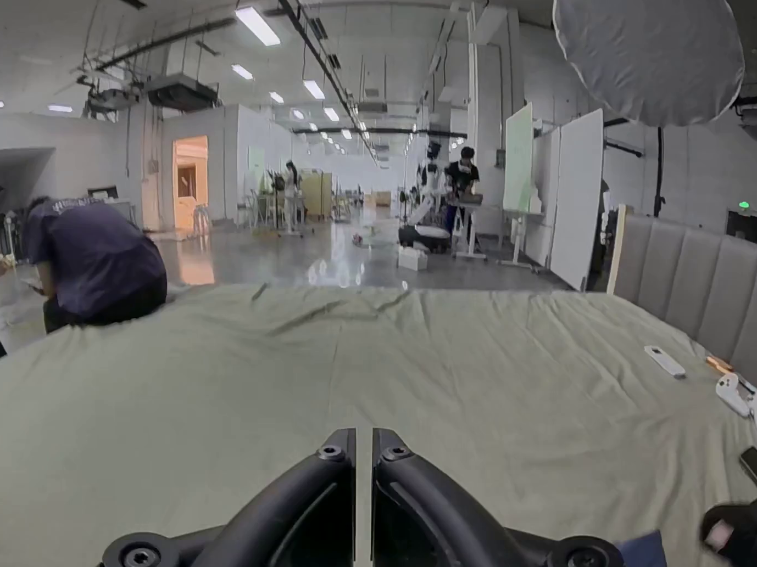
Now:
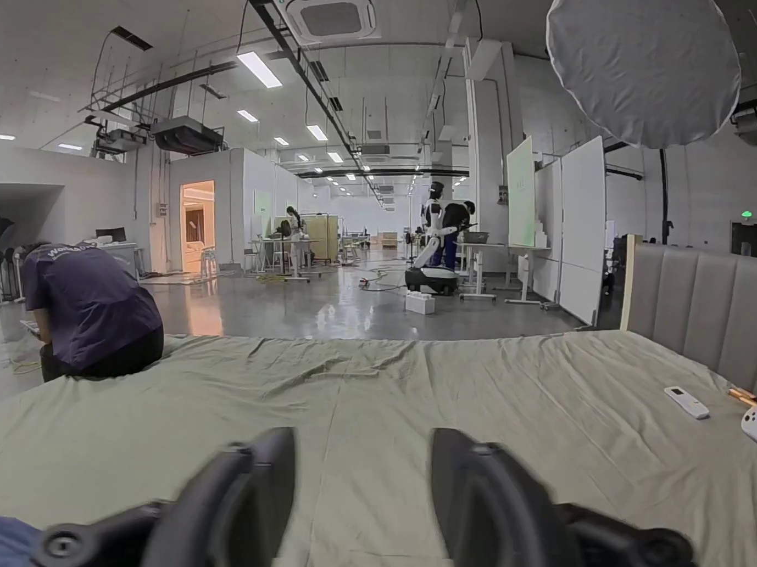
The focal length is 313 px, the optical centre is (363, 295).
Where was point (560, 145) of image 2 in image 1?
[561, 115]
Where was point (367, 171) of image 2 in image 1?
[363, 129]
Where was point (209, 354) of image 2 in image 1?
[213, 298]
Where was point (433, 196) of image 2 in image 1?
[429, 156]
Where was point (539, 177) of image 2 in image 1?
[537, 143]
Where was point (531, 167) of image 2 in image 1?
[530, 133]
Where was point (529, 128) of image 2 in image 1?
[531, 95]
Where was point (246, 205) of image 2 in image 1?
[240, 161]
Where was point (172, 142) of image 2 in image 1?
[165, 99]
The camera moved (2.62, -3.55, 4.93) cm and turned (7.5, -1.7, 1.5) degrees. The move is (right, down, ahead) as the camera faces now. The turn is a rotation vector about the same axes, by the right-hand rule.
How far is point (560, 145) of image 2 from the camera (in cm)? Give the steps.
In image 1: (561, 115)
Lens distortion: too large to triangulate
Estimated depth ≈ 541.2 cm
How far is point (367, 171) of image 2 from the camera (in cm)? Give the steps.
In image 1: (363, 129)
Lens distortion: too large to triangulate
Estimated depth ≈ 698.3 cm
